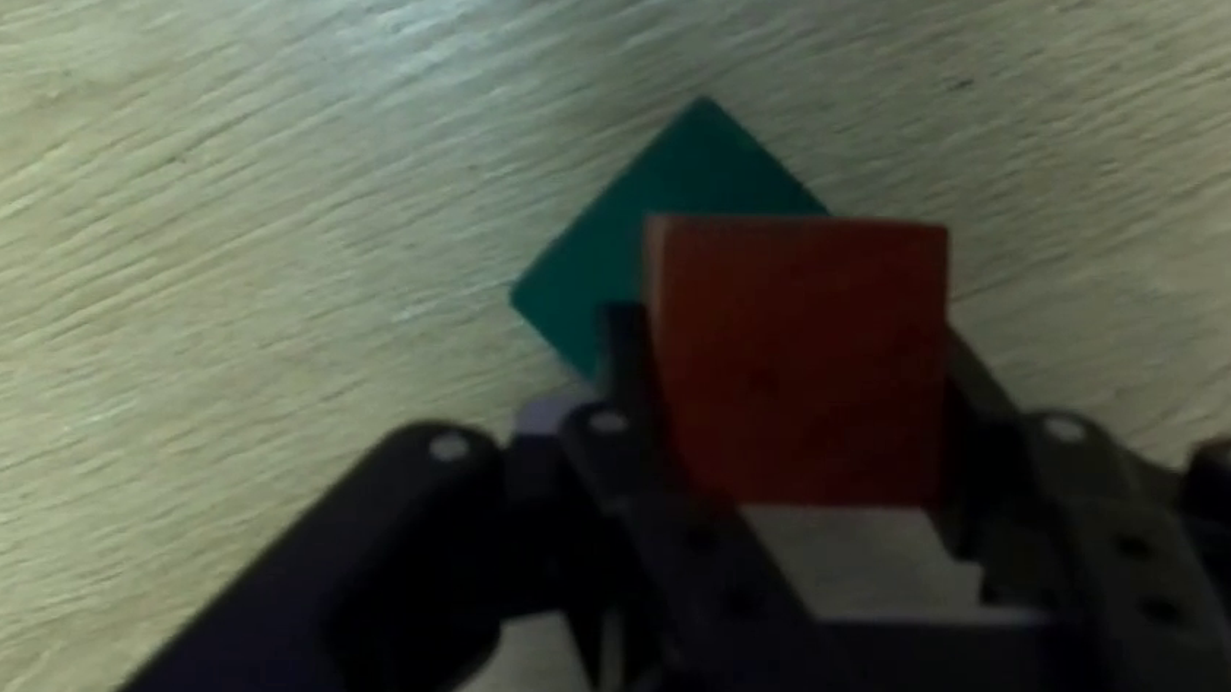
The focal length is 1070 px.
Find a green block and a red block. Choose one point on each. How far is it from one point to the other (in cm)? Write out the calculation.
Green block: at (685, 178), depth ≈ 18.7 cm
Red block: at (802, 355), depth ≈ 14.6 cm
Difference across the image ≈ 3.0 cm
Depth difference = 18.7 - 14.6 = 4.1 cm
Total distance = √(difference across the image² + depth difference²) = √(3.0² + 4.1²) = 5.1 cm
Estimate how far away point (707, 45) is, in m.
0.226
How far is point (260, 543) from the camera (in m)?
0.230
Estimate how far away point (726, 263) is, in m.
0.147
